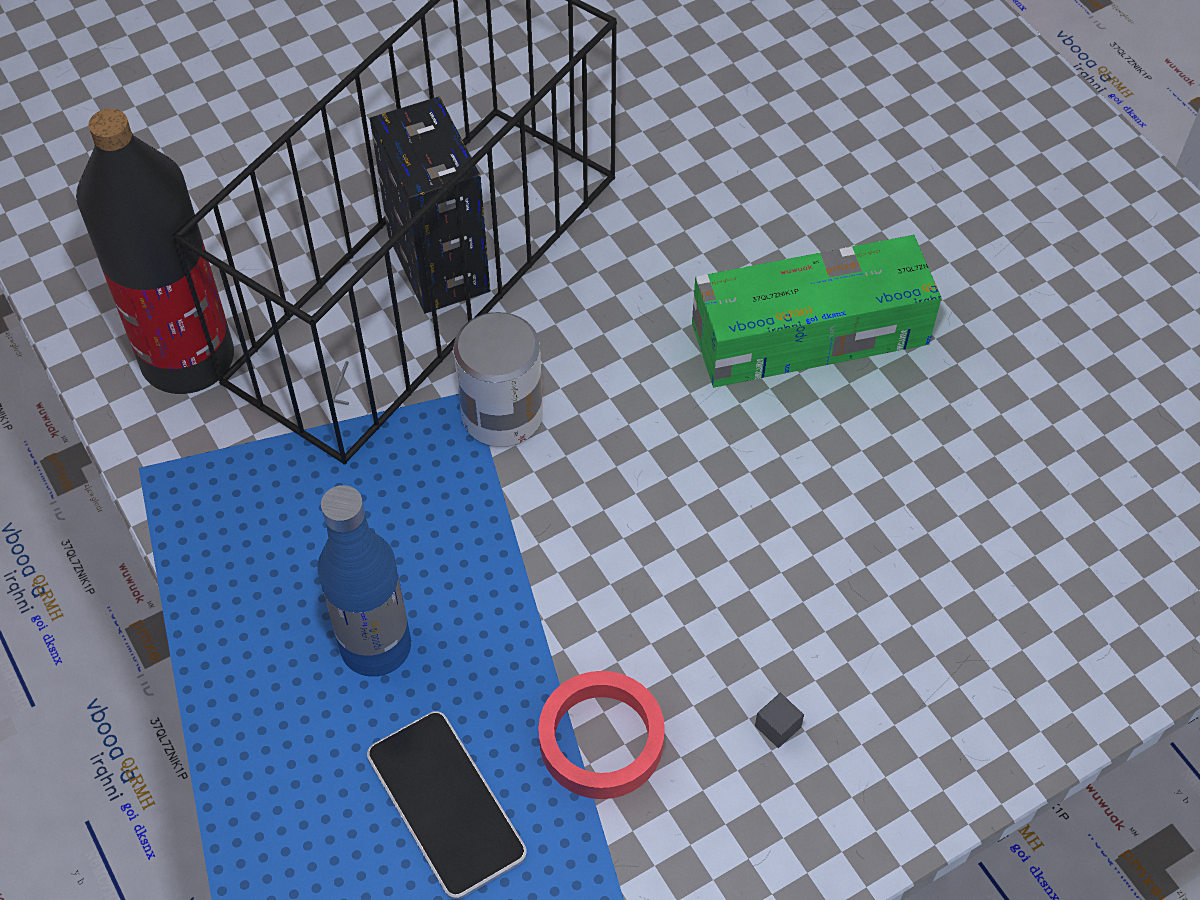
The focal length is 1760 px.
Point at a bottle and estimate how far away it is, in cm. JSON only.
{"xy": [147, 260], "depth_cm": 145.2}
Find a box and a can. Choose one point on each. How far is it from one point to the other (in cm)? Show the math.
Box: at (814, 310), depth: about 157.5 cm
Can: at (499, 378), depth: about 149.1 cm
Offset in the image plane: about 28.4 cm
Depth offset = 157.5 - 149.1 = 8.4 cm
Straight-line distance = sqrt(offset in the image plane^2 + depth offset^2) = sqrt(28.4^2 + 8.4^2) = 29.6 cm
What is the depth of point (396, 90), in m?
1.610
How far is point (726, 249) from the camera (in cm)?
170.5
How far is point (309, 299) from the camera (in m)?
1.672
